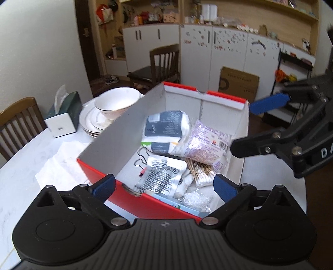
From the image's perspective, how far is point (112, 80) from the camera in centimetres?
254.9

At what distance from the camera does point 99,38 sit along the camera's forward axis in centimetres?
227.5

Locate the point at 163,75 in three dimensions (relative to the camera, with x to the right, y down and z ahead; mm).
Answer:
(-16, -650, 1518)

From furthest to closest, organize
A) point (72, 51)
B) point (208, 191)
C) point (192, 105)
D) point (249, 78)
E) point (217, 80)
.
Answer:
point (217, 80), point (249, 78), point (72, 51), point (192, 105), point (208, 191)

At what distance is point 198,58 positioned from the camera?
5.563ft

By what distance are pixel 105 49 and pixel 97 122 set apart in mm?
2859

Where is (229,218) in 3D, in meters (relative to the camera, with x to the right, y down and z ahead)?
(0.031, 0.038, 0.062)

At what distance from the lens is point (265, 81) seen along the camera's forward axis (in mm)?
1389

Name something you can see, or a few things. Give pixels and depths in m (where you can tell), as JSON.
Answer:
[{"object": "cardboard box", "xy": [133, 132], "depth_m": 0.320}, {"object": "white table", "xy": [18, 172]}]

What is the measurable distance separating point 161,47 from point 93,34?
6.646ft

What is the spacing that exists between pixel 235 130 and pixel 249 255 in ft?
1.178

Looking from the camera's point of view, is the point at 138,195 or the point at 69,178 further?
the point at 69,178

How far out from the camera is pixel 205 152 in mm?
245

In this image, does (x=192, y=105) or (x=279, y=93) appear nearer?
(x=279, y=93)

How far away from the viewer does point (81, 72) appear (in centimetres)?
105.0

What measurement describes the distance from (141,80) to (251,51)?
124.1 centimetres

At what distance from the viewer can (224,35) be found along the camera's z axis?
1.354m

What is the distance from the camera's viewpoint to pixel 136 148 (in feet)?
1.137
